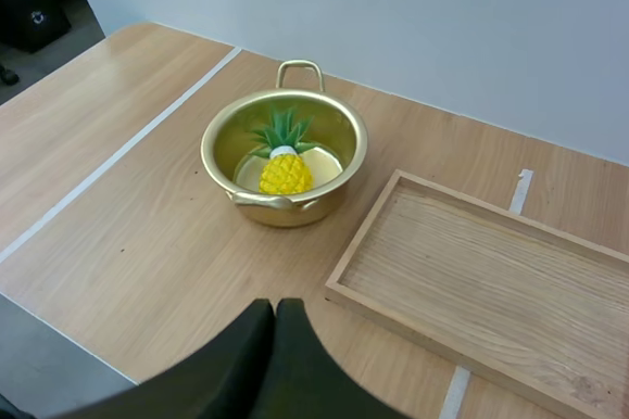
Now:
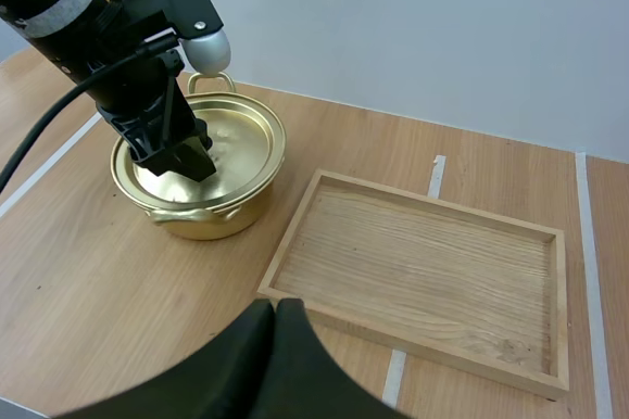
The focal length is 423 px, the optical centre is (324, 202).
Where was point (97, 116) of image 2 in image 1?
[187, 94]
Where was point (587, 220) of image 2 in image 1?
out of view
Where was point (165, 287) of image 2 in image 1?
[235, 267]
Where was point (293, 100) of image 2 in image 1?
[377, 96]
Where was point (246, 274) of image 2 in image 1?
[314, 266]
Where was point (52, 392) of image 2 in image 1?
[125, 351]
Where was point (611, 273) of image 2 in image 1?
out of view
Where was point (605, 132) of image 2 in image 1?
out of view
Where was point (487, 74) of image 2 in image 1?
[592, 88]
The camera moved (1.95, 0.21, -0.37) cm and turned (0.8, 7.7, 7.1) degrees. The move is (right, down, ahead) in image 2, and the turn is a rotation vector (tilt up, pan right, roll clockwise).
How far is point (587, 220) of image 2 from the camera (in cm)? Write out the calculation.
Match in image 1: out of view, so can't triangulate
Depth ≈ 45.2 cm
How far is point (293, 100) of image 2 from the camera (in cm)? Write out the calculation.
Match in image 1: (377, 96)
Lens distortion: small
With the camera's turn undone = (377, 96) rotated by (-0.8, -7.7, -7.1) degrees = (307, 101)
Disparity in x = 307 − 293 = 14 px
Pixels from centre = 307 − 324 = -17 px
Depth = (focal length × move right − pixels from centre × move ahead) ÷ disparity = (423 × 1.95 − (-17) × (-0.37)) ÷ 14 = (824.85 − 6.29) ÷ 14 = 818.56 ÷ 14 = 58.5 cm
